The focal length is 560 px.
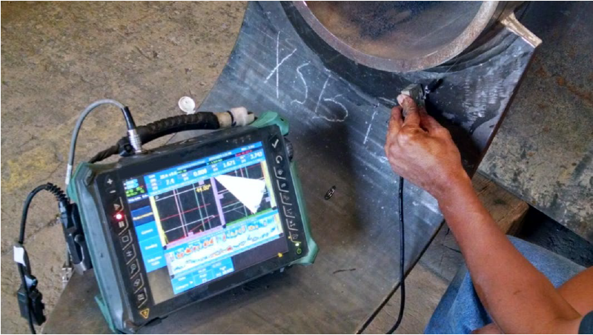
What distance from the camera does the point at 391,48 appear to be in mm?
1046

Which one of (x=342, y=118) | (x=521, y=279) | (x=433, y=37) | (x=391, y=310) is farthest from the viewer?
(x=391, y=310)

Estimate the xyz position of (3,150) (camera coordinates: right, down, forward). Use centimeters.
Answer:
(-93, -5, 177)

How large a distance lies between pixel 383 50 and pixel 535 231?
0.92 meters

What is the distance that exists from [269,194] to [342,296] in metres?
0.28

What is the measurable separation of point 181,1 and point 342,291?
138 centimetres

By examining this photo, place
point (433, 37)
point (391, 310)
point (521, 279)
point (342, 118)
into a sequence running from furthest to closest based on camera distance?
1. point (391, 310)
2. point (342, 118)
3. point (433, 37)
4. point (521, 279)

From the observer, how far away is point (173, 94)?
1900 millimetres

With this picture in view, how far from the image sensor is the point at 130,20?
2008 mm

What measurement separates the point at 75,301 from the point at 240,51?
648 mm

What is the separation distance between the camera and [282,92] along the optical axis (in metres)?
1.29

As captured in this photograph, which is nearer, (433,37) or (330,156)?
(433,37)

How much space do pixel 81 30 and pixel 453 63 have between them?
1.43m

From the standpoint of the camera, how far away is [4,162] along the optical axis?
5.76 feet

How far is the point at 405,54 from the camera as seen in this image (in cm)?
100

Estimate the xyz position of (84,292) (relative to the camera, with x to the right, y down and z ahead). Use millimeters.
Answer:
(-410, 242, 1086)

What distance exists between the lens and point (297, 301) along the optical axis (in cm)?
112

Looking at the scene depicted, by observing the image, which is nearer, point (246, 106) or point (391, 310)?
point (246, 106)

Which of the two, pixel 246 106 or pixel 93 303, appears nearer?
pixel 93 303

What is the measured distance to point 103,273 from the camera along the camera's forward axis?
915 mm

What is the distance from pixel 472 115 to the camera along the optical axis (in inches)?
41.9

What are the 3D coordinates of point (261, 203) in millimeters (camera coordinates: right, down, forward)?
(-64, 66, 1023)

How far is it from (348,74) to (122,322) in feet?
2.17
